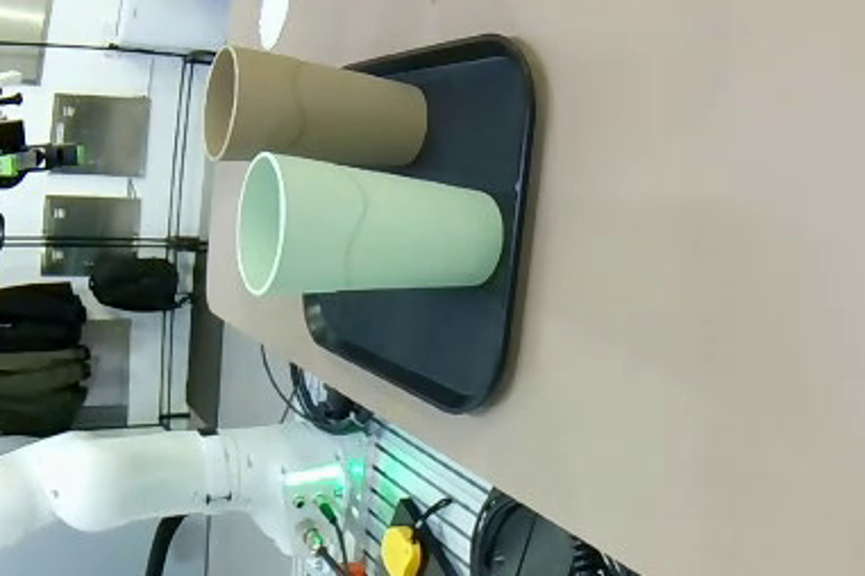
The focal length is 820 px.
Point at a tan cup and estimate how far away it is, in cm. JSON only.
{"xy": [330, 109], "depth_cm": 57.0}
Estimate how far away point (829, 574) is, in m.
0.329
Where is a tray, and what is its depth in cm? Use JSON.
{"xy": [455, 348], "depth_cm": 58.9}
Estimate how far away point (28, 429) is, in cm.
399.0
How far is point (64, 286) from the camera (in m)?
3.930
